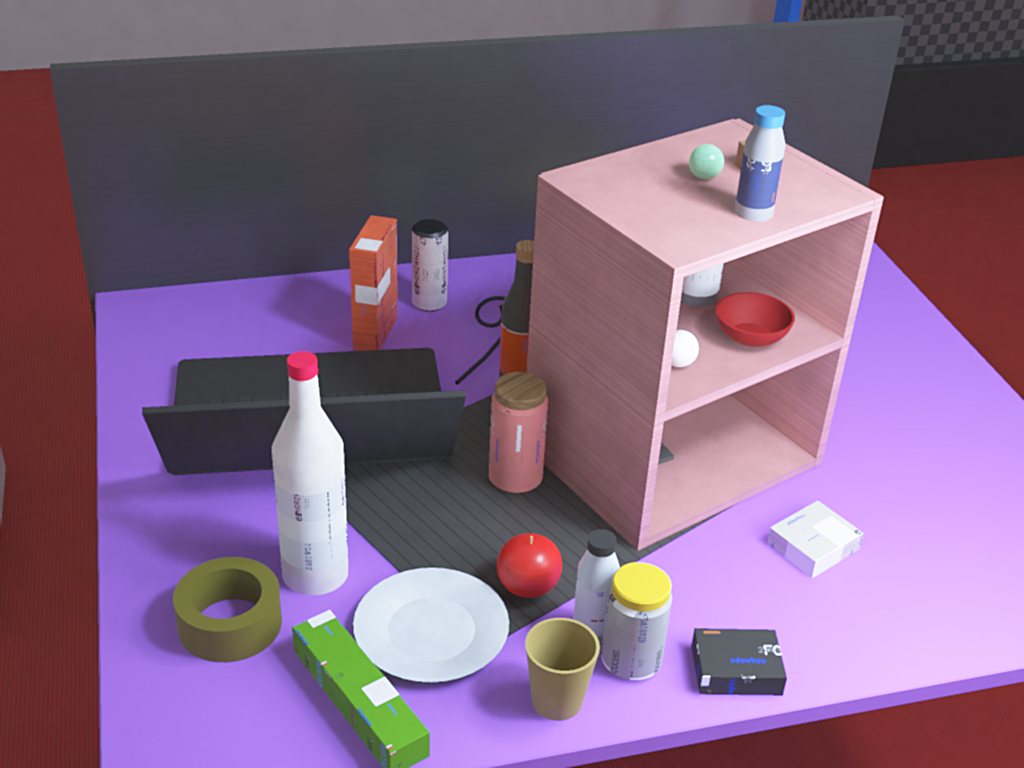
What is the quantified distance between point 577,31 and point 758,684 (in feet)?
13.758

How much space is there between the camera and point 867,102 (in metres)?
2.150

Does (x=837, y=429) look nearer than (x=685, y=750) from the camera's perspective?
Yes

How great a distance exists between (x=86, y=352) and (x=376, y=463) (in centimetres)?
188.7

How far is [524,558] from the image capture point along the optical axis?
1.471 meters

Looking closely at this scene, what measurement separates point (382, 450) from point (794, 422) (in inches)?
21.24

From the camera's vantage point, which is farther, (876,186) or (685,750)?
(876,186)

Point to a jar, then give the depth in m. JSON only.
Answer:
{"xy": [518, 432], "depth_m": 1.595}

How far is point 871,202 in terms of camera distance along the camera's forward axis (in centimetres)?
149.5

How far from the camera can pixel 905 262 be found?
12.742 ft

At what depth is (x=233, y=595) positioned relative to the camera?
148.9 centimetres

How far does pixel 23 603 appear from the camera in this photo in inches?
103.62

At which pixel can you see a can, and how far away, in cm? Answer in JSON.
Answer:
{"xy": [429, 264], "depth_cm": 194.2}

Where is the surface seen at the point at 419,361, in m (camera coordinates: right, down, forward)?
(-0.131, -0.032, 1.862)

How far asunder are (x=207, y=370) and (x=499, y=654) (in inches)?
25.20

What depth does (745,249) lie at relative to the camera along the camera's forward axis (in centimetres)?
140.4

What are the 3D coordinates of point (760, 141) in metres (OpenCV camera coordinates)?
(0.262, -0.256, 1.392)

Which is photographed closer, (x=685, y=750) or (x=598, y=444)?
(x=598, y=444)

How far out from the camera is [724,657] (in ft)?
4.637
